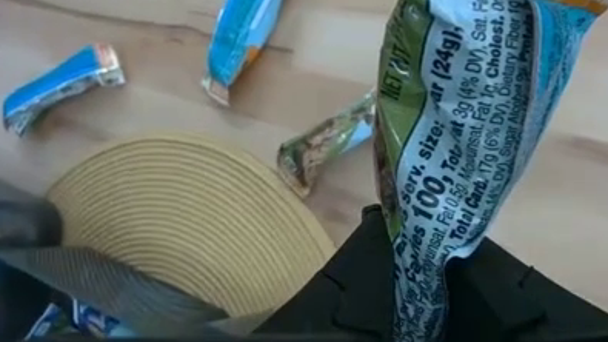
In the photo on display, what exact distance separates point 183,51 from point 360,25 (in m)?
0.15

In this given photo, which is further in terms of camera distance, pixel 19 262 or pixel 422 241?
pixel 19 262

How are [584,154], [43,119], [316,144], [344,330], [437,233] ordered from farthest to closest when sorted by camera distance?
1. [43,119]
2. [316,144]
3. [584,154]
4. [437,233]
5. [344,330]

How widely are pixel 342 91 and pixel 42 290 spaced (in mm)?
302

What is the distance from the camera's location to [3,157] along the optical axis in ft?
1.65

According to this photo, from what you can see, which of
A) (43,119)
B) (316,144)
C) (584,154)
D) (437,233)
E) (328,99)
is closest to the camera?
(437,233)

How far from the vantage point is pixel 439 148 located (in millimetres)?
79

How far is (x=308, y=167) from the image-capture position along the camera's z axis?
1.099 ft

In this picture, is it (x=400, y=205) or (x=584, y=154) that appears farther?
(x=584, y=154)

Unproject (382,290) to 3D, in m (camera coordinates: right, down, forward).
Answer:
(0.011, 0.016, 0.069)

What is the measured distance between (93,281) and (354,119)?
0.712 feet

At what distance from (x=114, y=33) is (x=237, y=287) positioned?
24.1cm

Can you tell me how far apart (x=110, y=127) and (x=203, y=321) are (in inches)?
7.39

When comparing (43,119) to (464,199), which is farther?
(43,119)

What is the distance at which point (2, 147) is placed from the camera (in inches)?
19.80

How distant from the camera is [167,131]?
416 millimetres

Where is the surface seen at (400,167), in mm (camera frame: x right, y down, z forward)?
(16, -1, 82)

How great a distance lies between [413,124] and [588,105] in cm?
24.8

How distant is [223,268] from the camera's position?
388 millimetres

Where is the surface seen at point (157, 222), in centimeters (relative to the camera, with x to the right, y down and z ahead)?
(-11.3, 4.0, 41.7)

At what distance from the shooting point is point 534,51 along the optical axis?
7.2cm

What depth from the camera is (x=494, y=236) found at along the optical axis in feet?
0.98

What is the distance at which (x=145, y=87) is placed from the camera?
0.43 meters
